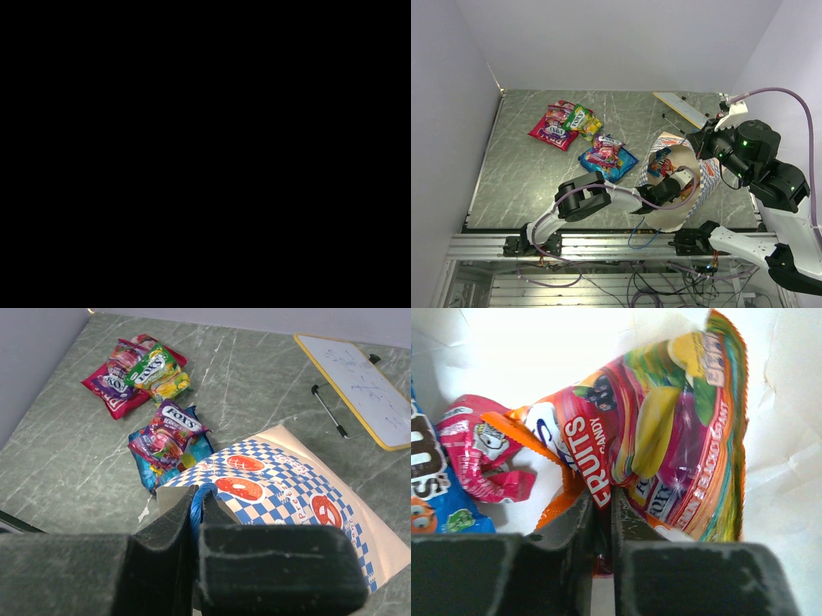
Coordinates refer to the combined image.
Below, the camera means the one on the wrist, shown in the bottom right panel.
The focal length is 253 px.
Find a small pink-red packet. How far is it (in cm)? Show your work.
Position in the image: (476, 456)
Endpoints: (463, 395), (504, 499)
Apparent size = sqrt((504 - 463)^2 + (499 - 395)^2) = 112 px
Actual size ≈ 6.8 cm
Depth = focal length * actual size / apparent size = 253 * 6.8 / 112 = 15.4 cm
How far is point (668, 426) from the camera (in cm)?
12.0
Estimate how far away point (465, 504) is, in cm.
14.5
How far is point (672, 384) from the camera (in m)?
0.122
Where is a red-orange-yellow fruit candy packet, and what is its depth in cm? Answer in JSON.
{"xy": [668, 437], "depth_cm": 12.0}
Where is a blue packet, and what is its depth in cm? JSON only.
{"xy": [424, 500], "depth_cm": 12.9}
